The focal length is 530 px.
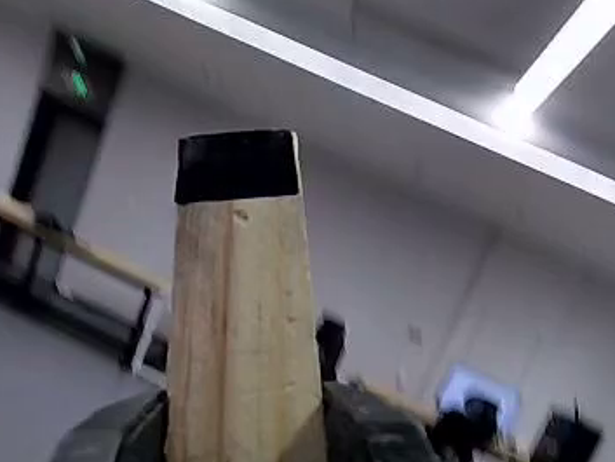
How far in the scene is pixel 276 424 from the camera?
0.08 meters

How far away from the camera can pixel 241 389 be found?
8.3cm

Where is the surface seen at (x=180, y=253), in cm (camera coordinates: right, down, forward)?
(-2.4, 0.4, 9.9)

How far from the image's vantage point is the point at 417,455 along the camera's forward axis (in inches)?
2.79

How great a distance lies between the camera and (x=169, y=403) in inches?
3.27

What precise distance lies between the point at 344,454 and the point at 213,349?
0.091 feet

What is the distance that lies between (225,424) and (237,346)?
14mm

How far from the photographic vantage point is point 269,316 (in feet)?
0.30

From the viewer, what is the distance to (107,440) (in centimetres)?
7.1

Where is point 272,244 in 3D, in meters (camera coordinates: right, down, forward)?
(-0.007, 0.003, 0.101)

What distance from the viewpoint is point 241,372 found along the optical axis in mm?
85

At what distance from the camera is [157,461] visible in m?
0.08

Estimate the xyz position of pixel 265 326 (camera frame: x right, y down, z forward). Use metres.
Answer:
(-0.007, 0.016, 0.090)

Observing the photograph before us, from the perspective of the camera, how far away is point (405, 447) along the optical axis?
7.2 cm

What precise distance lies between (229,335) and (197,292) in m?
0.01
